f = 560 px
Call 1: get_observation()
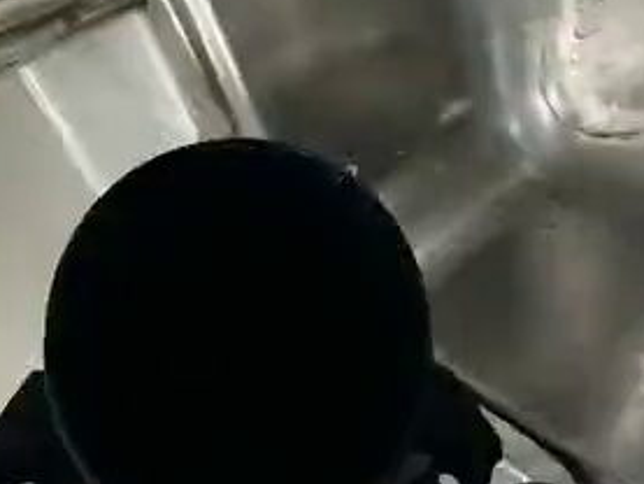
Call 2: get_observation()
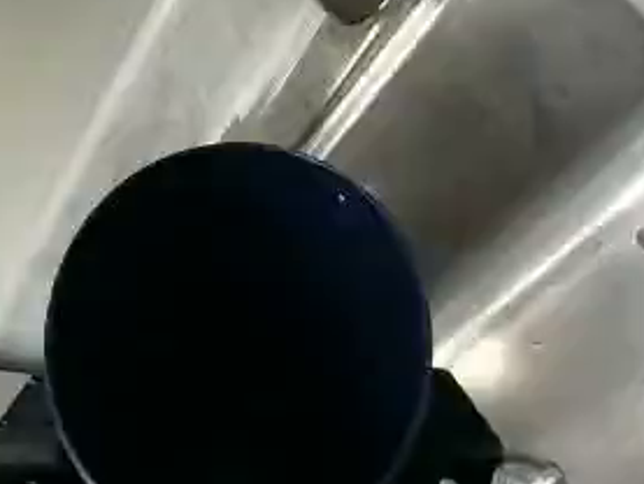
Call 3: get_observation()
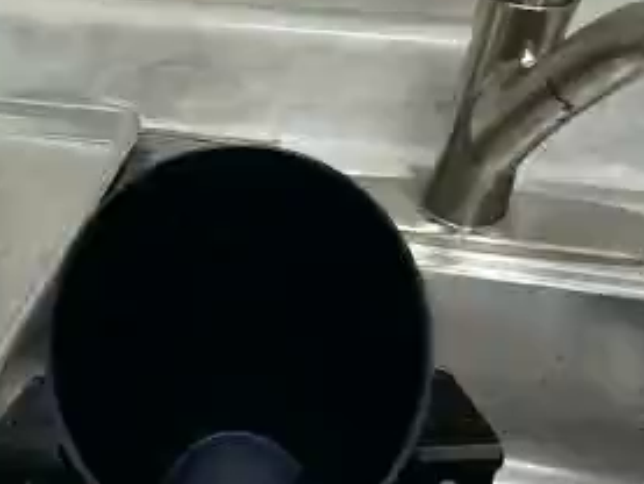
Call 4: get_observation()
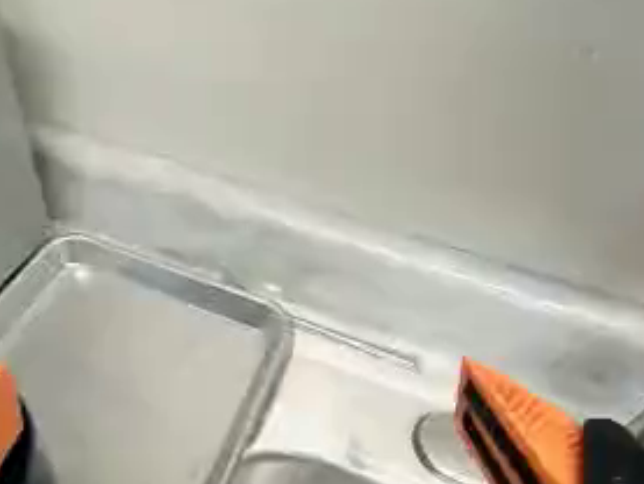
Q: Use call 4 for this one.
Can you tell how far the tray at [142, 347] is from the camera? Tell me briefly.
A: 0.447 m, roughly.
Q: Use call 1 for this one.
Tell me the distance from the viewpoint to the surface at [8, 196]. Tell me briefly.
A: I'd estimate 0.413 m.
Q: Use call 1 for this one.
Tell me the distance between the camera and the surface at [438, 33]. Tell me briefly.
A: Somewhere near 0.399 m.
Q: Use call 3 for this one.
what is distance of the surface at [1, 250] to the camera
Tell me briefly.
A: I'd say 0.360 m.
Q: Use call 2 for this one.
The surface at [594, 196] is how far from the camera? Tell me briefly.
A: 0.430 m, roughly.
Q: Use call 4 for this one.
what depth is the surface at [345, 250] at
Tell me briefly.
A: That's 0.449 m.
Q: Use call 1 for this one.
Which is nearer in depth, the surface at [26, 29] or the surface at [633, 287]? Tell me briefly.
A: That would be the surface at [26, 29].
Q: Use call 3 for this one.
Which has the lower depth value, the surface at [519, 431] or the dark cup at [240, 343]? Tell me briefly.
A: The dark cup at [240, 343] is closer to the camera.
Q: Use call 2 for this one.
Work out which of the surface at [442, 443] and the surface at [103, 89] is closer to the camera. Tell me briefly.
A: The nearer one is the surface at [442, 443].
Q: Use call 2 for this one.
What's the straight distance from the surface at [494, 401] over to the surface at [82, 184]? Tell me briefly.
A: That's roughly 0.379 m.
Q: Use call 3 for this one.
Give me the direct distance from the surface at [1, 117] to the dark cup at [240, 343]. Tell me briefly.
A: Around 0.394 m, point to point.
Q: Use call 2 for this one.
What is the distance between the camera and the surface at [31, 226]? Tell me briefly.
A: About 0.485 m.
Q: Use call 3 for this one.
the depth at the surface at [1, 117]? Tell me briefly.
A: 0.447 m from the camera.
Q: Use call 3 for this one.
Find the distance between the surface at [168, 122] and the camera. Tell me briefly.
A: It's about 0.466 m away.
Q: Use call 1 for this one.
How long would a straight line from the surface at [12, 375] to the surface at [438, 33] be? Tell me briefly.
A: approx 0.443 m
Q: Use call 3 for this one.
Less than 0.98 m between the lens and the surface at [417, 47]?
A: Yep
